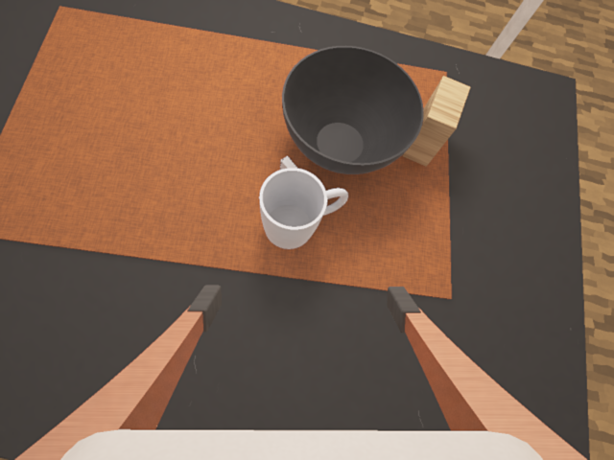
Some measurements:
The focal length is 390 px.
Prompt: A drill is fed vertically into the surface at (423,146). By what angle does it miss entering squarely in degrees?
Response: 90

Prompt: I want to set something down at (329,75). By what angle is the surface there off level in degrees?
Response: 65

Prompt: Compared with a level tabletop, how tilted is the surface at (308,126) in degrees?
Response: 46

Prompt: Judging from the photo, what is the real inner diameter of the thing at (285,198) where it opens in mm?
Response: 72

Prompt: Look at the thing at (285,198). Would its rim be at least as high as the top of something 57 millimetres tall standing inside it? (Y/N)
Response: Y

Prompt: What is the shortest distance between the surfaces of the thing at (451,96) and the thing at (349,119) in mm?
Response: 5

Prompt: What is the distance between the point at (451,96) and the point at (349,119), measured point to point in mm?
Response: 151

